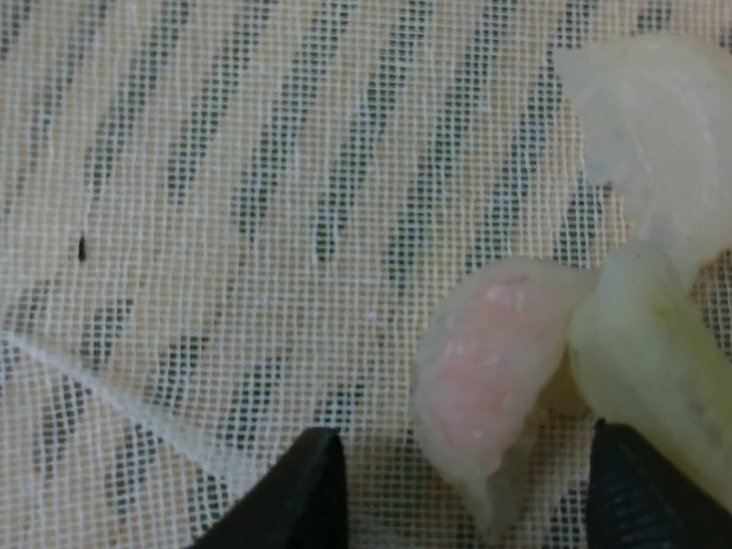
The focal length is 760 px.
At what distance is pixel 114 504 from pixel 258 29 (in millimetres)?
82

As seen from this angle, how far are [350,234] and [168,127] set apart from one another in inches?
1.42

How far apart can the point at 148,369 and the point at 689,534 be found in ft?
0.269

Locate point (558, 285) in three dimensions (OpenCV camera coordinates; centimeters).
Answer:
(3.0, 0.2, 11.8)

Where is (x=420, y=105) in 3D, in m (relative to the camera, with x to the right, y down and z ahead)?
(0.009, -0.030, 0.134)

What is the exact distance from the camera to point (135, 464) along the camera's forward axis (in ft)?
0.393

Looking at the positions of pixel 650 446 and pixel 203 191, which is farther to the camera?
pixel 203 191

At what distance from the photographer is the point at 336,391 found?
0.122 meters

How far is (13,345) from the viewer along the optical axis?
0.126m

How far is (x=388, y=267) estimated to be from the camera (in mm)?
127

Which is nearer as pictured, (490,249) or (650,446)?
(650,446)

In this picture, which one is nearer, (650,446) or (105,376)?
(650,446)

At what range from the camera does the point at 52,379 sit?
125 millimetres

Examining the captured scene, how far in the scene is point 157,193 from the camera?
0.132 meters

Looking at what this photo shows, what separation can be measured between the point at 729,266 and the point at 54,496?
11.4 centimetres

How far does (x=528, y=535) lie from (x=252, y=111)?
84 mm

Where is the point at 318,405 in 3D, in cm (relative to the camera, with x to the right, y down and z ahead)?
(-0.7, 2.1, 12.2)

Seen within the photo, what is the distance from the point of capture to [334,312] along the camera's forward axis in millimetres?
126

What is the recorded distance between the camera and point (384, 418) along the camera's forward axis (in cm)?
12.1

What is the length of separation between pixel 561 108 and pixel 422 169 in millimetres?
27

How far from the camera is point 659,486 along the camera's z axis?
9.0 centimetres
